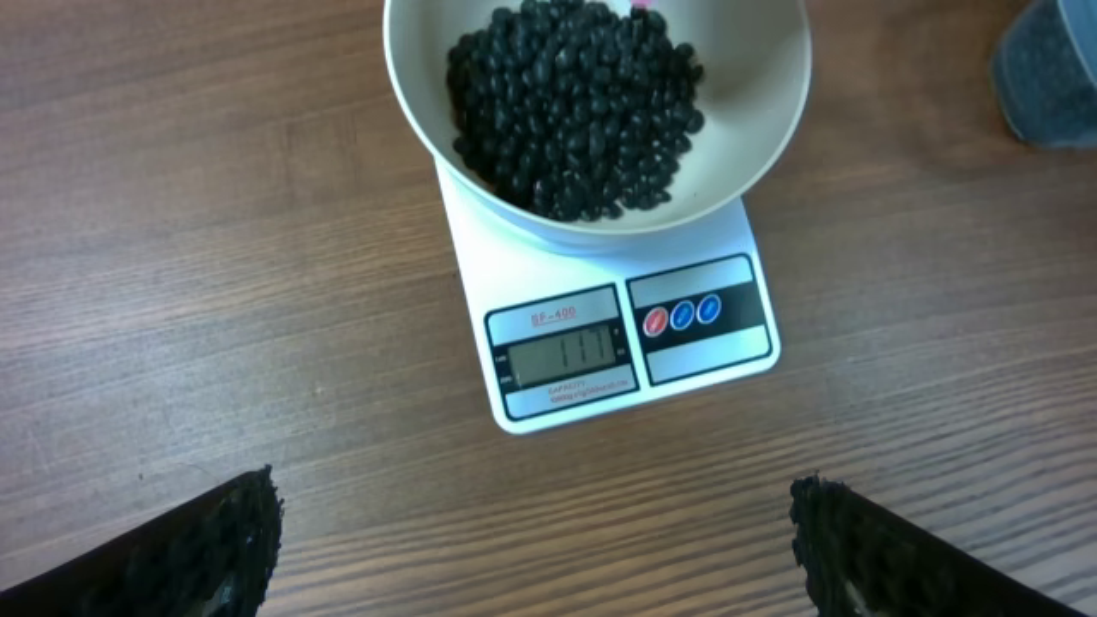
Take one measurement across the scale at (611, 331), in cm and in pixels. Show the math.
Real size ~ 15.0 cm
Edges: (468, 302), (752, 237)
Apparent size = sqrt((752 - 468)**2 + (302 - 237)**2) = 291 px
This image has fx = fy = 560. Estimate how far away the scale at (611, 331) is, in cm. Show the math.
Distance from the camera = focal length * real size / apparent size = 560 * 15.0 / 291 = 28.9 cm
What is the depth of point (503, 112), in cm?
25.4
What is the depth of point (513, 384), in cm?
27.3
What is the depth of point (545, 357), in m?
0.28
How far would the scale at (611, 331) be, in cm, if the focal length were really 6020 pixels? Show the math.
Distance from the camera = focal length * real size / apparent size = 6020 * 15.0 / 291 = 310.3 cm
